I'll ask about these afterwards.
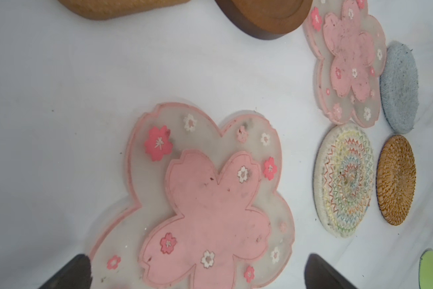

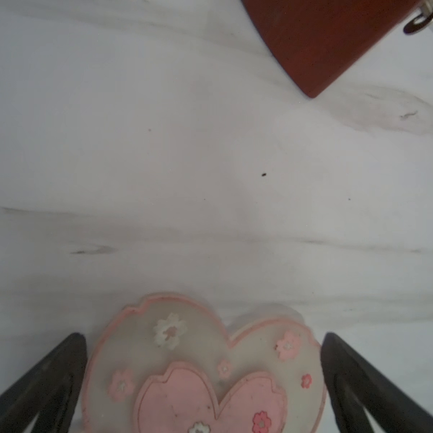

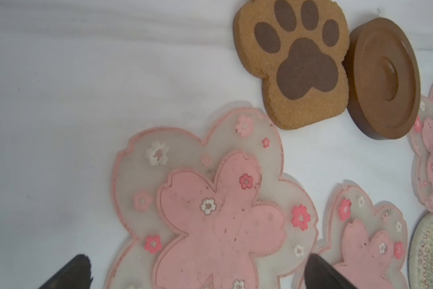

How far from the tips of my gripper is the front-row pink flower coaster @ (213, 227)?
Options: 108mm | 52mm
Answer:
52mm
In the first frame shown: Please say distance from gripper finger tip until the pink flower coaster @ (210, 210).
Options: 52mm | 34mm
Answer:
52mm
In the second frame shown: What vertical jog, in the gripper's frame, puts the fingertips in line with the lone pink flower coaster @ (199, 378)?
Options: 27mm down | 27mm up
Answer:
27mm down
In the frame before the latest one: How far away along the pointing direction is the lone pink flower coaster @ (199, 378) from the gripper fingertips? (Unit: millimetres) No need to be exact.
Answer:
6mm
